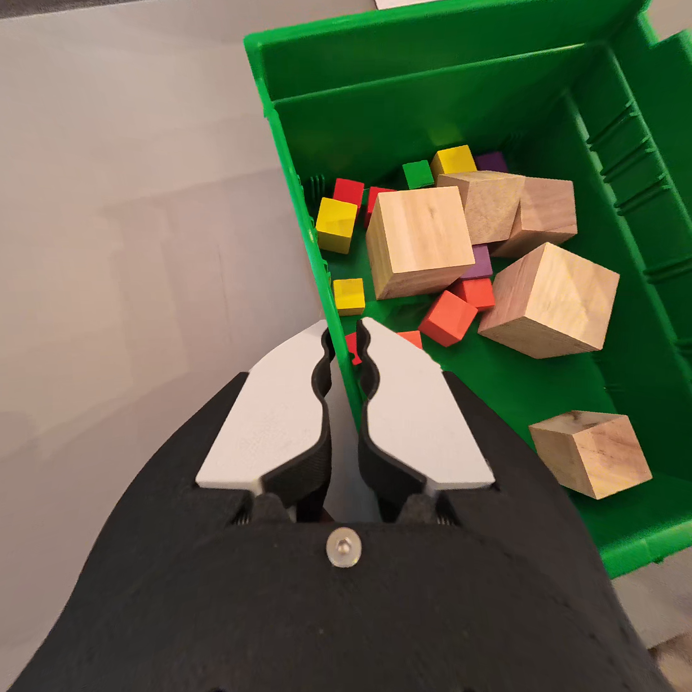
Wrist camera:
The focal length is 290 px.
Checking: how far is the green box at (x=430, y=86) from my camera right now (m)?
0.161 m.
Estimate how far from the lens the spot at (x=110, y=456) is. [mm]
188 mm.
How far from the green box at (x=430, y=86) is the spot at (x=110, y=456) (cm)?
29.5 cm.
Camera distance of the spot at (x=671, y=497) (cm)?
16.7 cm.
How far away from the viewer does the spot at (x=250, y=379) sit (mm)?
91 mm.
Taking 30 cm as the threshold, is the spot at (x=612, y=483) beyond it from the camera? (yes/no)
No.
